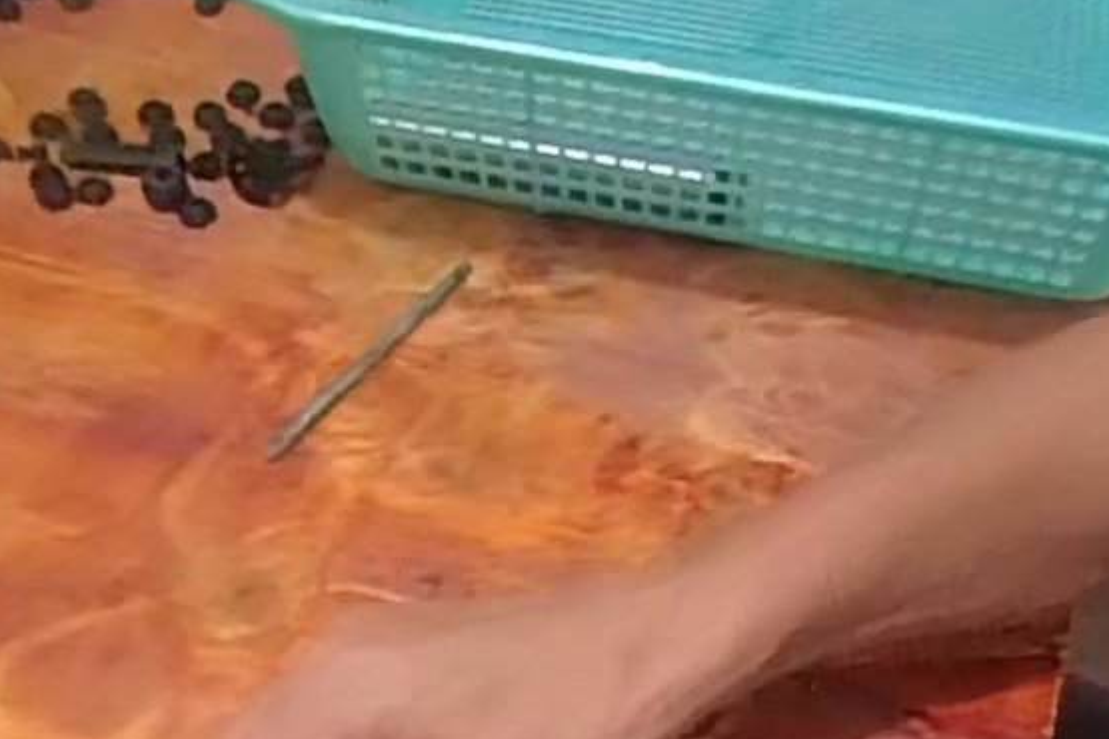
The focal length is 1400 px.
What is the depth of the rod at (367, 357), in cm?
51.5
